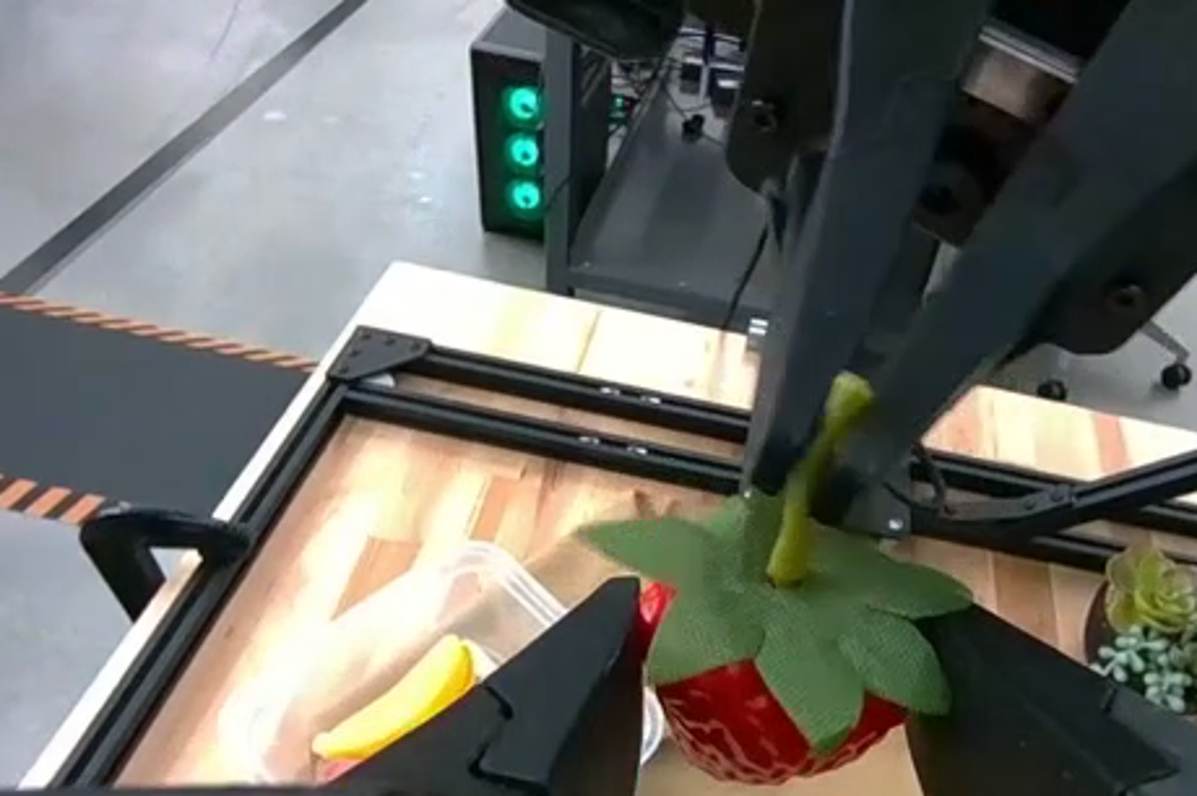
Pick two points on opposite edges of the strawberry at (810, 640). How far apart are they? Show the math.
Actual size ≈ 3.7 cm
Opposite edges: (739, 496), (864, 750)
Size in pixels = √((864 − 739)² + (750 − 496)²) = 283 px
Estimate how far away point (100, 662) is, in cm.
134.7
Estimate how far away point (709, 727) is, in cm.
9.5
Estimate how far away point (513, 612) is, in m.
0.51
